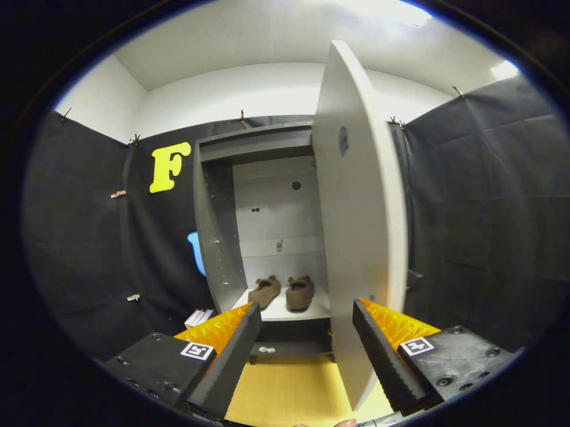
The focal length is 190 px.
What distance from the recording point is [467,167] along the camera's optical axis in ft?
2.066

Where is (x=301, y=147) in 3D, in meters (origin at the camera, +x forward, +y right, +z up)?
(0.535, 0.043, 0.219)

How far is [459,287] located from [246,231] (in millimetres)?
1200

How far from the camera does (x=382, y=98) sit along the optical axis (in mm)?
1217

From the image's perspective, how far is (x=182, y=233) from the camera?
878 mm

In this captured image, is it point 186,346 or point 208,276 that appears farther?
point 208,276

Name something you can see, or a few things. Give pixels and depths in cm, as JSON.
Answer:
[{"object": "shoe cabinet", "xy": [218, 237], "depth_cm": 61.0}]

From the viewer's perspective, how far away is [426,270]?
1.023 metres

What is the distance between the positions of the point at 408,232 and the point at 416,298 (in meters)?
0.606

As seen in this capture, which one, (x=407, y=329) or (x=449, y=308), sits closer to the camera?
(x=407, y=329)

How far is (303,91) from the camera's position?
1.117 meters

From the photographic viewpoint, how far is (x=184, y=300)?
861 mm

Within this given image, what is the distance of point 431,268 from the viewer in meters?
0.966

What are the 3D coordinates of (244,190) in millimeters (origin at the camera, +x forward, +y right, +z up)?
(803, -170, 113)

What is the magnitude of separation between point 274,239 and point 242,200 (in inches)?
9.03

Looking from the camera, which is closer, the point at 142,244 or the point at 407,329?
the point at 407,329

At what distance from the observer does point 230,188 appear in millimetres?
763

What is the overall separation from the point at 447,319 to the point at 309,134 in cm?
139.2
